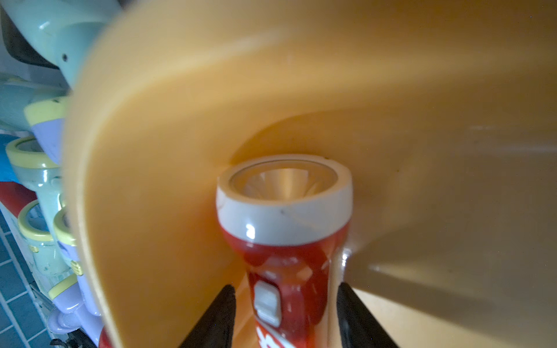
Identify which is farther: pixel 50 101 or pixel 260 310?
pixel 50 101

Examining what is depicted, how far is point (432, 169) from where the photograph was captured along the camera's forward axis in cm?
6.9

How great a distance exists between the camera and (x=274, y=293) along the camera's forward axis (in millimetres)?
71

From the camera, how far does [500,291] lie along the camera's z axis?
0.073 m

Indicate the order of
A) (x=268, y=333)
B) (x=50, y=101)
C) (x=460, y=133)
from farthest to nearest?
(x=50, y=101) → (x=268, y=333) → (x=460, y=133)

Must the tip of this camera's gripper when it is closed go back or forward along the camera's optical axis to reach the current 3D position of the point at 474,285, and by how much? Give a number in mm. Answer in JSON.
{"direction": "back", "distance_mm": 20}

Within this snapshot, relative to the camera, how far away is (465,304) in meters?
0.079

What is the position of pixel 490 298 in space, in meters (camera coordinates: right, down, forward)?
(0.081, 0.043, 0.075)

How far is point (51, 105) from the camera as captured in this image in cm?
11.0

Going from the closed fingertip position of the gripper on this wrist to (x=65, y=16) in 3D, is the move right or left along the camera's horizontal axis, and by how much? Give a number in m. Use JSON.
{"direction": "left", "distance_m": 0.101}

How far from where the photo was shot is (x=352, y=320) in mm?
70

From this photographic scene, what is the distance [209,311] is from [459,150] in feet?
0.336

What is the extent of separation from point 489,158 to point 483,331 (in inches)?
2.68

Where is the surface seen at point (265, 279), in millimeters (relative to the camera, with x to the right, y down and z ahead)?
(-5, 34, 71)

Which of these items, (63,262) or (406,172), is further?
(63,262)

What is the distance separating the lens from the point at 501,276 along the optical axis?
0.071 m

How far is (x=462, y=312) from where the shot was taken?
80 millimetres

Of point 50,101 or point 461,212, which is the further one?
point 50,101

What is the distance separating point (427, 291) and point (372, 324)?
36 mm

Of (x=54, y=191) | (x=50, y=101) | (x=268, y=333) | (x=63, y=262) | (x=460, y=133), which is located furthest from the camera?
(x=63, y=262)

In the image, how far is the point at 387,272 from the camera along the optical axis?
8.9 cm

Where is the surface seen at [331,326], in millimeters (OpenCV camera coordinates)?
(25, 67, 95)

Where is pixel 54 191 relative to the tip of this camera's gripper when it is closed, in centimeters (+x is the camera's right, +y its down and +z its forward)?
(-18.2, -4.1, 6.2)

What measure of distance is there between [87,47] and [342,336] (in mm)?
167

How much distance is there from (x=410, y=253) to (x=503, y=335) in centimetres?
4.3

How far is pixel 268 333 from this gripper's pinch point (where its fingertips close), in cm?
1.7
